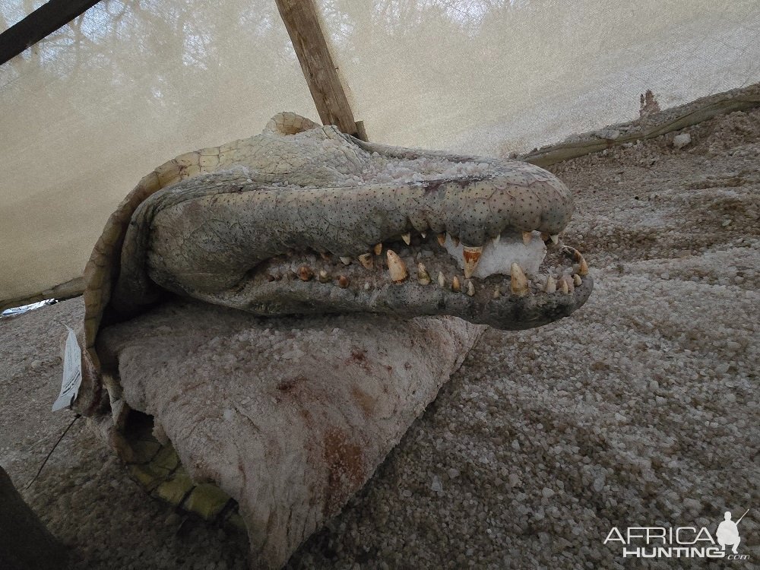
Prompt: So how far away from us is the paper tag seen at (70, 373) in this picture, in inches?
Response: 26.8

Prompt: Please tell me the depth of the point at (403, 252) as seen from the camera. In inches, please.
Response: 21.8

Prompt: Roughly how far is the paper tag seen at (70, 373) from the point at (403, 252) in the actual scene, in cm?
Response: 49.6

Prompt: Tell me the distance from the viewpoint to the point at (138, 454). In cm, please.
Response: 67.7

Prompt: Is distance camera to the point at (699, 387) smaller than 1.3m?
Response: yes

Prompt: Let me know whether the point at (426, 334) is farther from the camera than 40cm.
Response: yes

